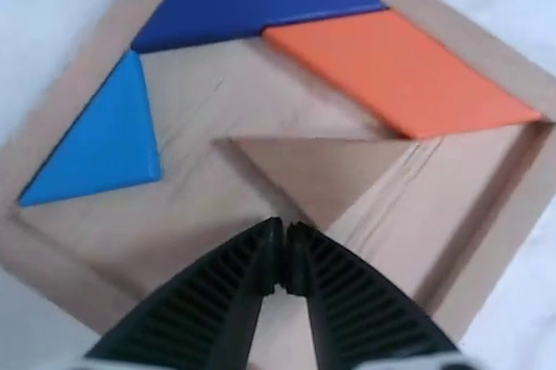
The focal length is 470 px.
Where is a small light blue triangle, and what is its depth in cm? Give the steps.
Pixel: (109, 142)
Endpoints: (73, 124), (150, 182)
Size in the image = √((150 - 73)² + (182 - 124)²) = 96 px
True size ≈ 2.3 cm
Depth = focal length · true size / size in the image = 470 · 2.3 / 96 = 11.3 cm
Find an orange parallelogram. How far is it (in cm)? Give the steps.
Pixel: (400, 68)
Endpoints: (374, 113), (428, 36)
Size in the image = √((428 - 374)² + (113 - 36)²) = 94 px
True size ≈ 2.4 cm
Depth = focal length · true size / size in the image = 470 · 2.4 / 94 = 12.0 cm
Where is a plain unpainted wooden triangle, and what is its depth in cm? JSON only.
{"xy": [321, 173], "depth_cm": 12.1}
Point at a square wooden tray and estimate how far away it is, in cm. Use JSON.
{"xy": [514, 214], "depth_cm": 11.9}
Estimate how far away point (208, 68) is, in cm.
12.3
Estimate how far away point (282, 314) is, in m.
0.12
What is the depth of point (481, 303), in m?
0.12
